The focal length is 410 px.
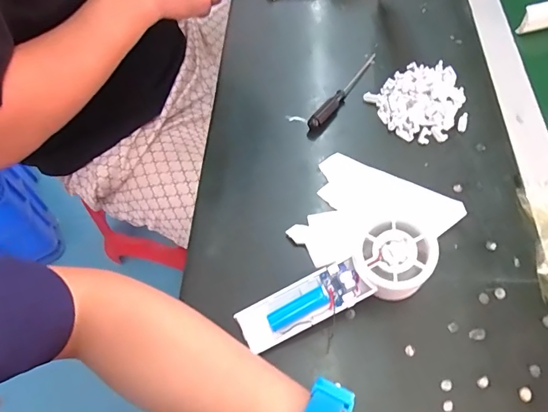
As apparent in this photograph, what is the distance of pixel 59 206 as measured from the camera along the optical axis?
1261 mm

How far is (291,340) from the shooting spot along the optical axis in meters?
0.309

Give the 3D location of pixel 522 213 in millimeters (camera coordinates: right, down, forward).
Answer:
(221, 7, 366)

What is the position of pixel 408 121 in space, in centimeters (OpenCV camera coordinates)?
(13.6, -8.5, 41.5)

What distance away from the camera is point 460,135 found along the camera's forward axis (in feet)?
1.356

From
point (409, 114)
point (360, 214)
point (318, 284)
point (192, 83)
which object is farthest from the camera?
point (192, 83)

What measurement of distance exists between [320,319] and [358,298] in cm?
3.3

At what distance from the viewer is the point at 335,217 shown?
37.1 centimetres

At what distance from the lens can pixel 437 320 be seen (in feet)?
1.060

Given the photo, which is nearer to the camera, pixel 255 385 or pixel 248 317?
pixel 255 385

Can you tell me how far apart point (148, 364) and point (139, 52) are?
43.4cm

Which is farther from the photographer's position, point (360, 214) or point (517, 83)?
point (517, 83)

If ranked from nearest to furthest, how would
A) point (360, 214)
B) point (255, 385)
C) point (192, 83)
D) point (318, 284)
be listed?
1. point (255, 385)
2. point (318, 284)
3. point (360, 214)
4. point (192, 83)

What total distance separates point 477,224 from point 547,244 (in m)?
0.055

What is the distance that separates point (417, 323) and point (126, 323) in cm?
21.9

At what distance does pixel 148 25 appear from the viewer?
50.7 centimetres

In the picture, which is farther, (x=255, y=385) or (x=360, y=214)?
(x=360, y=214)

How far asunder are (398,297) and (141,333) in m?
0.198

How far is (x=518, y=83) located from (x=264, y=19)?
30.7 cm

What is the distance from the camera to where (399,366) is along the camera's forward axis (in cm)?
30.9

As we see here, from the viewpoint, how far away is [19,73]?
415mm

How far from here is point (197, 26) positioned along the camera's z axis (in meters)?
0.752

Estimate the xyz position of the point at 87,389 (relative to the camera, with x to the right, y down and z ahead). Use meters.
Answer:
(-0.320, 0.315, 0.703)
